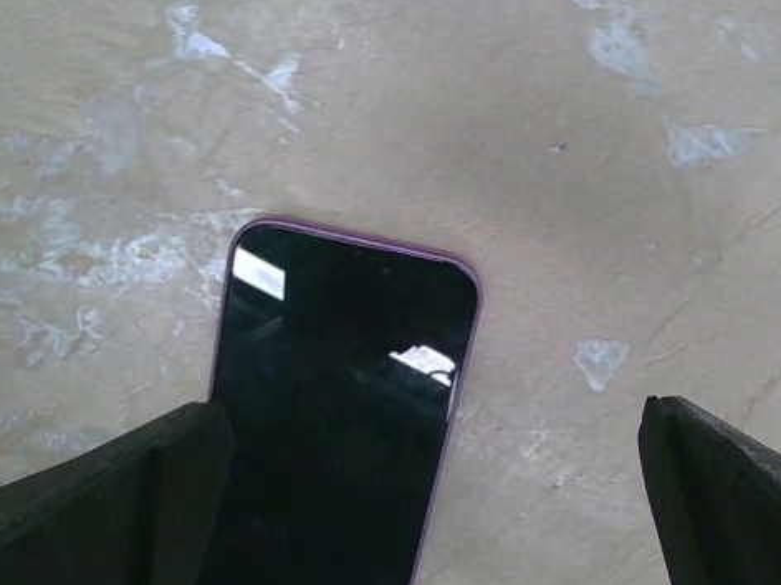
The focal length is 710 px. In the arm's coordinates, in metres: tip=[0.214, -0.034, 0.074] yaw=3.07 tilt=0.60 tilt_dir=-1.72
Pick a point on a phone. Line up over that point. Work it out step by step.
Phone: at (348, 316)
Where the gripper would land: (434, 337)
Error right in the image ≈ -0.024 m
Error up in the image ≈ 0.006 m
Image right, in the arm's axes = (cos(yaw), sin(yaw)) = (cos(3.07), sin(3.07)) = (-0.997, 0.072)
Image up, in the arm's axes = (-sin(yaw), cos(yaw)) = (-0.072, -0.997)
Move = error right · image right + error up · image up = -0.024 · (-0.997, 0.072) + 0.006 · (-0.072, -0.997) = (0.023, -0.008) m
New position = tip + move = (0.214, -0.034) + (0.023, -0.008) = (0.237, -0.042) m
Distance to move = √(0.023² + (-0.008)²) = 0.024 m
Lined up already (within 0.02 m)? 0.024 ≥ 0.02, so no
